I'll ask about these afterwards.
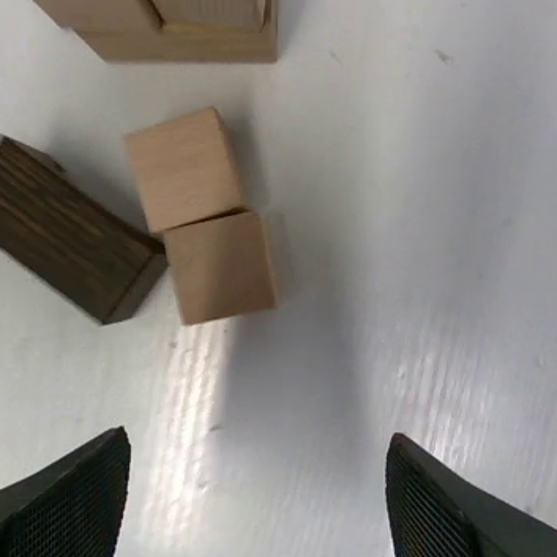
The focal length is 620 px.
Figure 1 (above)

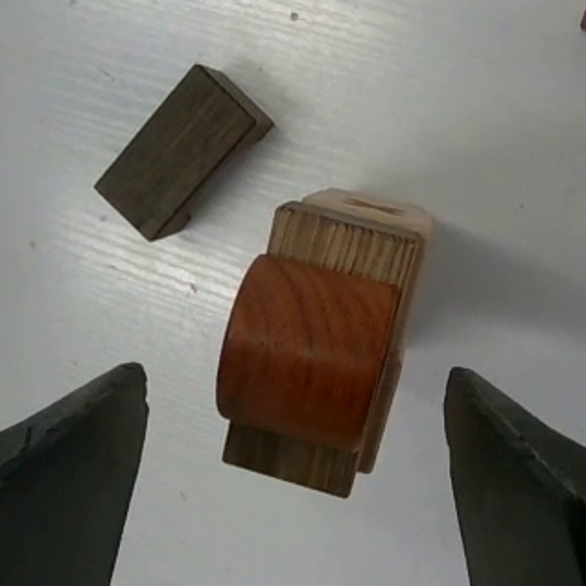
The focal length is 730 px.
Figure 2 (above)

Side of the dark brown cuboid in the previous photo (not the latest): left.
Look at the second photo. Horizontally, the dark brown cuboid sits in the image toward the left.
